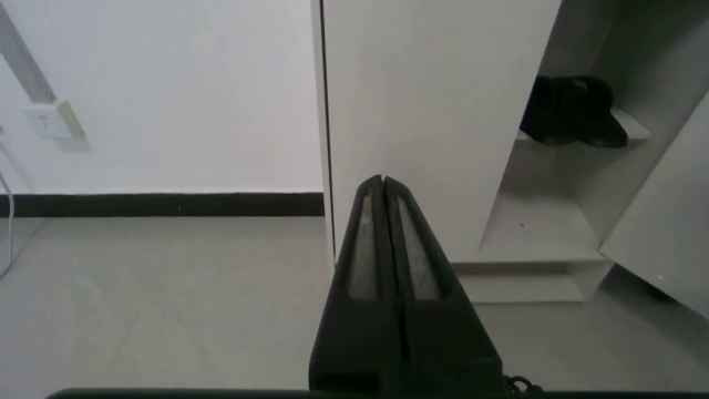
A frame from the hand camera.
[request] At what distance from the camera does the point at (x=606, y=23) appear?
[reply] Around 0.685 metres.
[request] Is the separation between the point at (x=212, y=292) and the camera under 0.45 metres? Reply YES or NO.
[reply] NO.
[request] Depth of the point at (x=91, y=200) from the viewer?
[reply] Around 0.931 metres.
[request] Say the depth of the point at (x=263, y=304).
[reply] Around 0.781 metres.
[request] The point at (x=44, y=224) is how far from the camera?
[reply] Around 0.959 metres.
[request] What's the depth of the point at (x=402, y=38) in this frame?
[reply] Around 0.408 metres.
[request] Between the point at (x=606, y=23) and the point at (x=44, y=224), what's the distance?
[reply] Around 1.380 metres.
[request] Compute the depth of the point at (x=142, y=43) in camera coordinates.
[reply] Around 0.697 metres.
